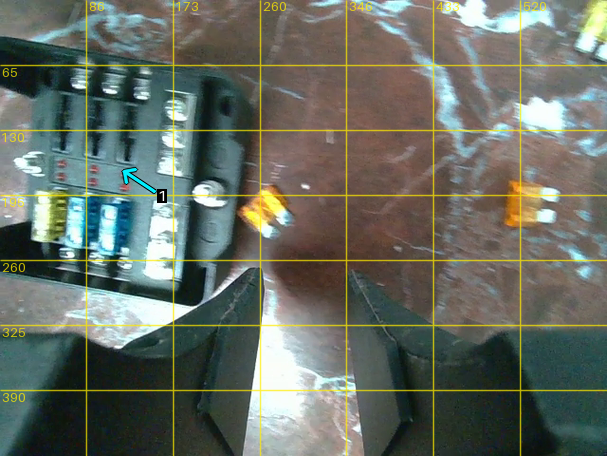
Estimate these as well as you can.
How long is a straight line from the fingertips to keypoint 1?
about 75 millimetres

